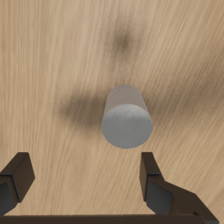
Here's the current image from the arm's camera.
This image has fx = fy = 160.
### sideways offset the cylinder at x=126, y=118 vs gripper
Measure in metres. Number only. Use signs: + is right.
0.032

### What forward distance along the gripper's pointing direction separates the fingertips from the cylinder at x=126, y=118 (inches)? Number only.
1.7

